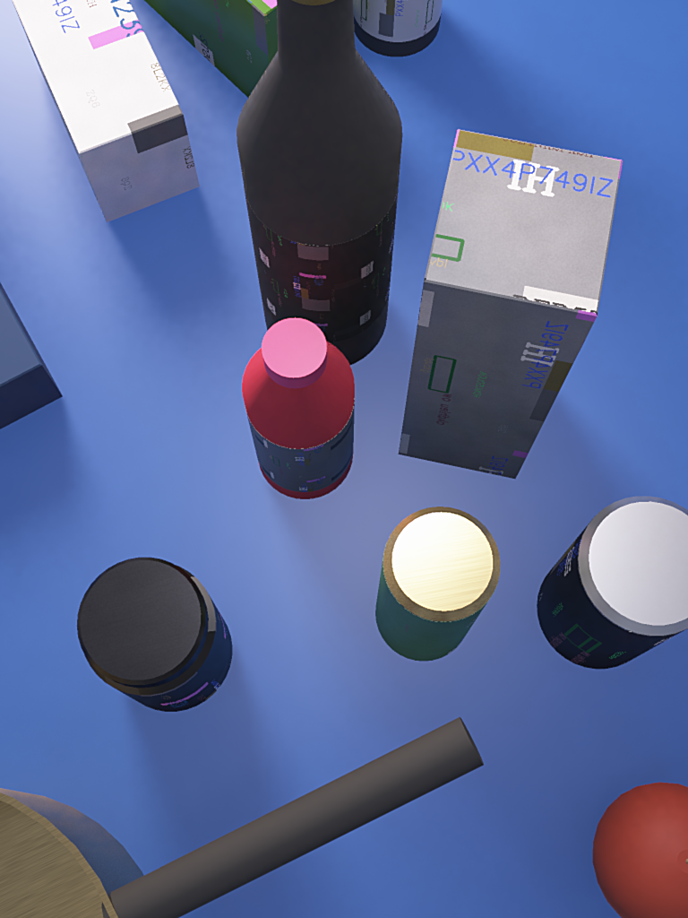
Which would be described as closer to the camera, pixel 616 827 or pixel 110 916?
pixel 110 916

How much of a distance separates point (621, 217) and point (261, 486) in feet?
0.949

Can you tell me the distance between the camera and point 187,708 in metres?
0.584

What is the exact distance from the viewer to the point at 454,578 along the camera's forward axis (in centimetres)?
48.0

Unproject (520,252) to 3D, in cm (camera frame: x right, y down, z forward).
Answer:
(7.2, -8.4, 43.7)

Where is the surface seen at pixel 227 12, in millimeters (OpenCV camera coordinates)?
(-70, -270, 652)

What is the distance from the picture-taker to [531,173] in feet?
1.473

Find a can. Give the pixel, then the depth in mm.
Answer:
(434, 582), 479 mm

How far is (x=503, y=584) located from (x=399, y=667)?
0.076m

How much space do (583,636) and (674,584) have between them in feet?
0.216

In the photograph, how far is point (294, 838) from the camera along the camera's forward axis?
44.9 cm

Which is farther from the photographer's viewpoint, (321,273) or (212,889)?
(321,273)

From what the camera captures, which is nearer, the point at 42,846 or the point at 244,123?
the point at 244,123

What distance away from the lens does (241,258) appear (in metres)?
0.681

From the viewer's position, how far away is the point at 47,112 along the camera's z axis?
716mm

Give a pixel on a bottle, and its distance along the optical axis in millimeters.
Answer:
(300,410), 518 millimeters

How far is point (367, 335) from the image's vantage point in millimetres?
633

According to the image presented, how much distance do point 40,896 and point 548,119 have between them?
1.837 ft

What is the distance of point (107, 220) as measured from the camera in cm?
68.6
